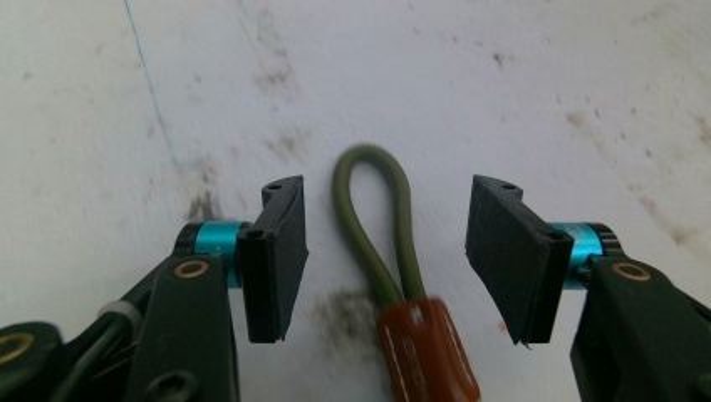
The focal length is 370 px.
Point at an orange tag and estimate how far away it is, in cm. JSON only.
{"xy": [428, 364], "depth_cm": 11.1}
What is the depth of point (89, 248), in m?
0.123
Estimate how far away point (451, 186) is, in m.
0.154
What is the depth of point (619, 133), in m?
0.183
